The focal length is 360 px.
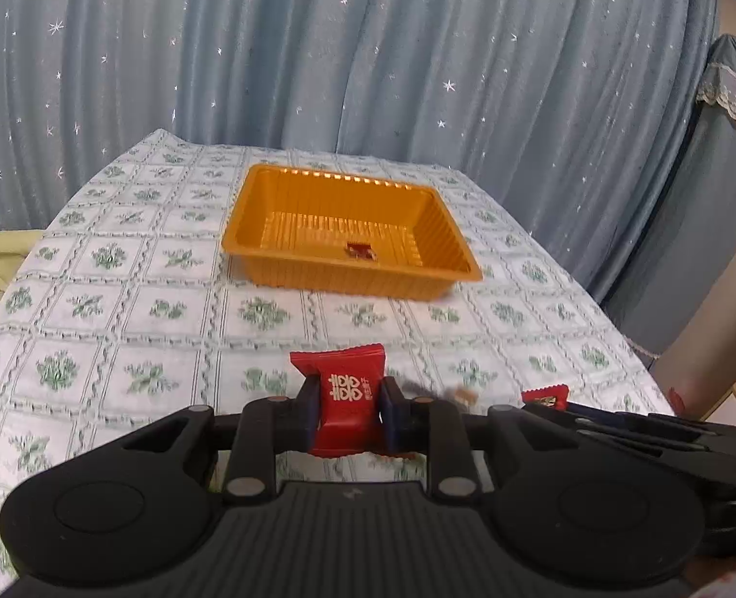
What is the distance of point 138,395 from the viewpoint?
0.25 metres

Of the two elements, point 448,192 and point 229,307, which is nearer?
point 229,307

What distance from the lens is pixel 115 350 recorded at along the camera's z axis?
0.27m

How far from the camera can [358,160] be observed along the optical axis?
2.567 feet

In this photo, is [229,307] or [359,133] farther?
[359,133]

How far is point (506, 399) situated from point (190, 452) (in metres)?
0.32

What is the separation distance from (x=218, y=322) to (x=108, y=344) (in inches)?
4.49

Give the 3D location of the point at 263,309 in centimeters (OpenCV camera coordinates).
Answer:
(-10.7, 1.1, 35.8)

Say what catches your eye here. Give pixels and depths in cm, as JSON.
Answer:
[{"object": "red candy packet", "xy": [347, 401], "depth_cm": 13.6}, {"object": "tabletop", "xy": [119, 319], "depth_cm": 29.6}, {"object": "orange tray", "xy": [284, 275], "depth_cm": 36.8}]

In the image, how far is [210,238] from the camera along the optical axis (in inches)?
16.66

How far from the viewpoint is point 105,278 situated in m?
0.33

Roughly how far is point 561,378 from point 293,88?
0.75 m

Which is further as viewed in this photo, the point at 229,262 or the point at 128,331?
the point at 229,262

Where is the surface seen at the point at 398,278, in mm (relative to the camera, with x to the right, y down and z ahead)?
(32, -22, 380)

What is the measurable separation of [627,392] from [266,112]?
0.90 metres

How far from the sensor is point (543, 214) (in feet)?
3.36

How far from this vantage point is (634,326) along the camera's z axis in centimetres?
114.5

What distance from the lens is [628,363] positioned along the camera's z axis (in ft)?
1.35
